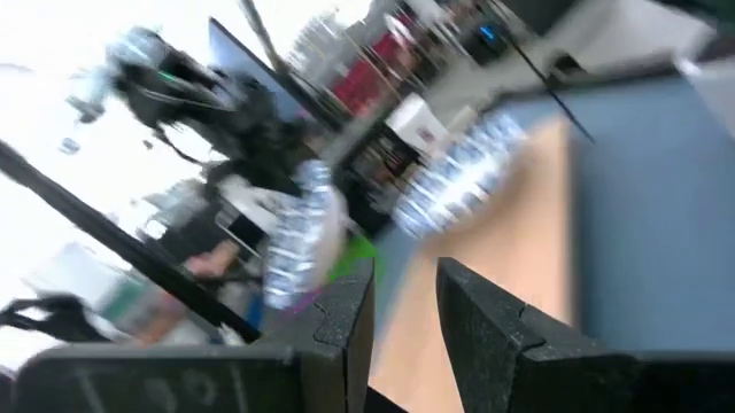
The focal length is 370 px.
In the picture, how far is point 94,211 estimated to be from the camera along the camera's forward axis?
0.73 m

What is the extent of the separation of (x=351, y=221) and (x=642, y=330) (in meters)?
0.62

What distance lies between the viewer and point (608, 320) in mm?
271

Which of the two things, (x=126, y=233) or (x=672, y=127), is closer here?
(x=672, y=127)

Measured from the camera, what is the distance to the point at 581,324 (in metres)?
0.29

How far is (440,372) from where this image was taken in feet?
1.00

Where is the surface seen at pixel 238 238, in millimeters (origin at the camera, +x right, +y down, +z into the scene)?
(-760, 149, 2140)

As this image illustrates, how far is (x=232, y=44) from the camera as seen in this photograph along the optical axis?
1212 mm

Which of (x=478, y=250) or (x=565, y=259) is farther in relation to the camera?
(x=478, y=250)

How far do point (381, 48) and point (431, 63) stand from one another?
86.7 centimetres

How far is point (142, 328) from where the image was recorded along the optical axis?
102.70 inches

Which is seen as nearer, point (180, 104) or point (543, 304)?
point (543, 304)

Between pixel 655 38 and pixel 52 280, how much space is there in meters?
5.53

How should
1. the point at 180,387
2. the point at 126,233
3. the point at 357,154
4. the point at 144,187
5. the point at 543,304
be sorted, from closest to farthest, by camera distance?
the point at 180,387, the point at 543,304, the point at 126,233, the point at 357,154, the point at 144,187

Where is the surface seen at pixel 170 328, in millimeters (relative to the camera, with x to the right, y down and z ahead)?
(-1350, 786, 2504)

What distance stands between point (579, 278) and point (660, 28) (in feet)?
11.86

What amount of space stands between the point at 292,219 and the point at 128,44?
283 millimetres

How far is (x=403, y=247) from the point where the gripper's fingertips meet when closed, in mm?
558

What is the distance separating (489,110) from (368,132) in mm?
591

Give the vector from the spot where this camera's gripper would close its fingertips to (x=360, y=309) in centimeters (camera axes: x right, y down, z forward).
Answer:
(-1.3, 0.1, -3.6)

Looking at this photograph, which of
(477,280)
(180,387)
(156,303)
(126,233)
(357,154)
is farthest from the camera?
(156,303)

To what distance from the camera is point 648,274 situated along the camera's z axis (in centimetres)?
27.4

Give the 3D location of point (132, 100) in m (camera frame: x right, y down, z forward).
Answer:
(-0.279, -0.131, 0.434)

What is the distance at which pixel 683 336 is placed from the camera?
0.744ft

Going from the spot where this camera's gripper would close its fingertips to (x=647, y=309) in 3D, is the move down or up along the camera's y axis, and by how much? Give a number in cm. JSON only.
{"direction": "down", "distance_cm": 4.9}

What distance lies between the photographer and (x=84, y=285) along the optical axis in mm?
3585

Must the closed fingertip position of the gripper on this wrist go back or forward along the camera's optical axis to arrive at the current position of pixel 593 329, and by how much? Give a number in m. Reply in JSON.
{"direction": "forward", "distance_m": 0.166}
